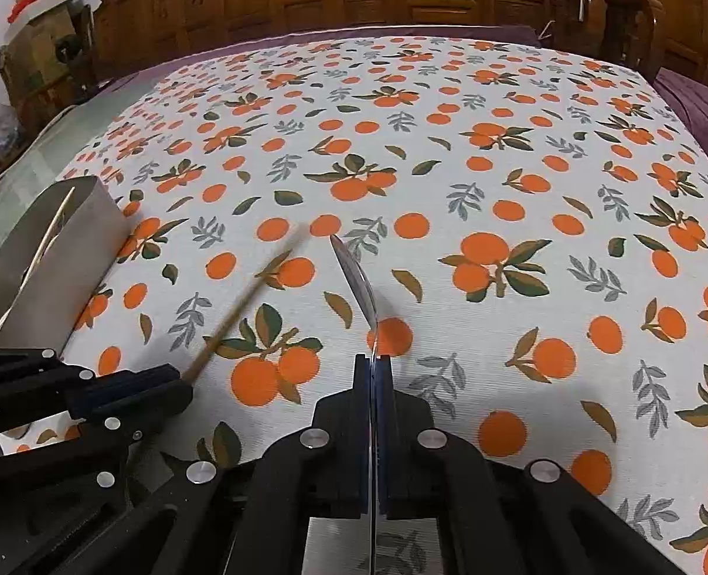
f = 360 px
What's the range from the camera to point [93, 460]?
9.7 centimeters
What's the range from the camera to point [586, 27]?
38.1 centimeters
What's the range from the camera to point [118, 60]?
127.8 centimeters
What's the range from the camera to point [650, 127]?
25.4 centimeters
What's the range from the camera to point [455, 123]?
27.5 centimeters
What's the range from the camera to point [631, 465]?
10.8 centimeters
